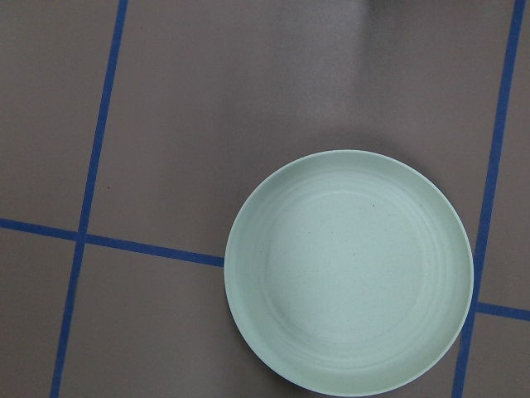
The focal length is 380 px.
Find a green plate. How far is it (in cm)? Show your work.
Location: (349, 261)
Endpoints: (224, 273), (472, 273)
Apparent size = 472 - 224 = 248 px
Actual size ~ 23.3 cm
Depth = focal length * actual size / apparent size = 380 * 23.3 / 248 = 35.7 cm
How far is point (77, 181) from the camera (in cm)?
41.4
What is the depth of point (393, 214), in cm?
37.9
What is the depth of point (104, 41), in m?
0.42
